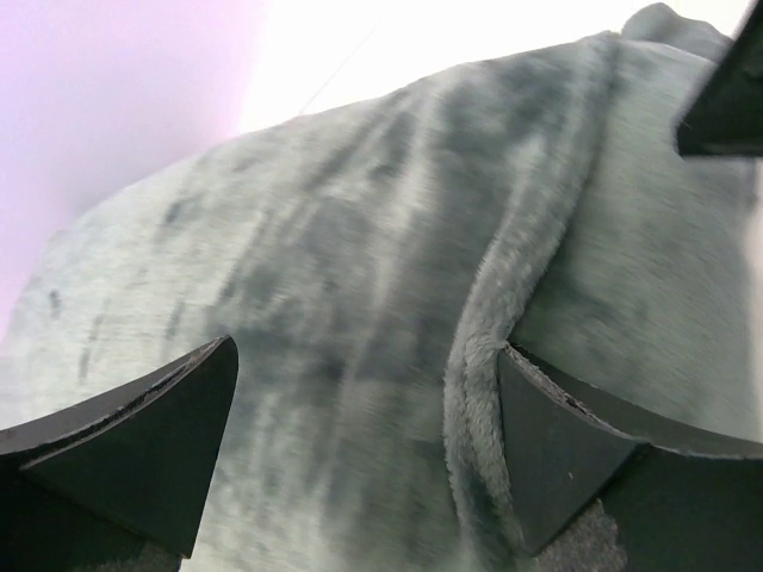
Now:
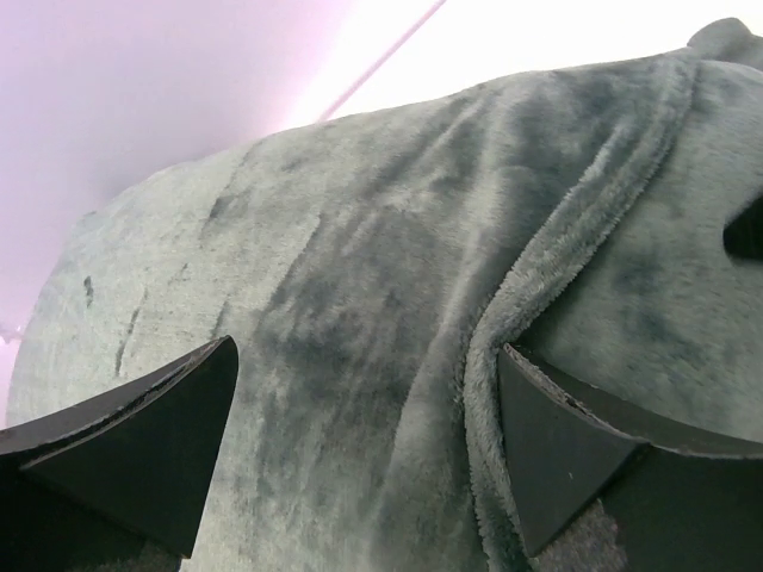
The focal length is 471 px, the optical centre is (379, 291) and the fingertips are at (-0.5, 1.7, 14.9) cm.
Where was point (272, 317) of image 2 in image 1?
[222, 311]
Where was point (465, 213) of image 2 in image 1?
[397, 198]
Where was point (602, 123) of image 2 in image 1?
[526, 103]
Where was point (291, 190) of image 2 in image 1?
[240, 189]
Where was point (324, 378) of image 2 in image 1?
[270, 363]
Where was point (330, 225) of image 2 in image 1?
[275, 219]
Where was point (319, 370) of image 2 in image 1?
[265, 356]
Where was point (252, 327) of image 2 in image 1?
[204, 322]
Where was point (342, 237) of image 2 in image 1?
[285, 230]
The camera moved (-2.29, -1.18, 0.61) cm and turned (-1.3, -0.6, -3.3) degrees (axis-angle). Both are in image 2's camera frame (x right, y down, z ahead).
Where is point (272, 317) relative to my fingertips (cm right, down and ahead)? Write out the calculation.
Match in image 1: (222, 311)
Lens distortion: small
Without the rotation = (222, 311) rotated by (1.3, 0.6, 3.3) degrees = (227, 291)
Disparity in x = 227 - 272 = -45 px
Pixels from centre = 227 - 379 = -152 px
Depth = (focal length * move right - pixels from centre * move ahead) / disparity = (471 * (-2.29) - (-152) * 0.61) / (-45) = (-1078.59 - (-92.72)) / (-45) = -985.87 / (-45) = 21.9 cm
Right of the camera = (x - centre x) * depth / focal length = (272 - 379) * 21.9 / 471 = -5.0 cm
Down from the camera = (y - centre y) * depth / focal length = (317 - 291) * 21.9 / 471 = 1.2 cm
Offset = (right, down, depth) - fingertips = (-5.0, 1.2, 21.9) - (-0.5, 1.7, 14.9) = (-4.5, -0.5, 7.0) cm
Is that point where the fingertips would close? no
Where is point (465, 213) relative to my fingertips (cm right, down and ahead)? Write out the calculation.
Match in image 1: (397, 198)
Lens distortion: small
Without the rotation = (397, 198) rotated by (1.3, 0.6, 3.3) degrees = (408, 188)
Disparity in x = 408 - 465 = -57 px
Pixels from centre = 408 - 379 = 29 px
Depth = (focal length * move right - pixels from centre * move ahead) / disparity = (471 * (-2.29) - 29 * 0.61) / (-57) = (-1078.59 - 17.69) / (-57) = -1096.28 / (-57) = 19.2 cm
Right of the camera = (x - centre x) * depth / focal length = (465 - 379) * 19.2 / 471 = 3.5 cm
Down from the camera = (y - centre y) * depth / focal length = (213 - 291) * 19.2 / 471 = -3.2 cm
Offset = (right, down, depth) - fingertips = (3.5, -3.2, 19.2) - (-0.5, 1.7, 14.9) = (4.0, -4.9, 4.3) cm
Is that point where the fingertips would close? no
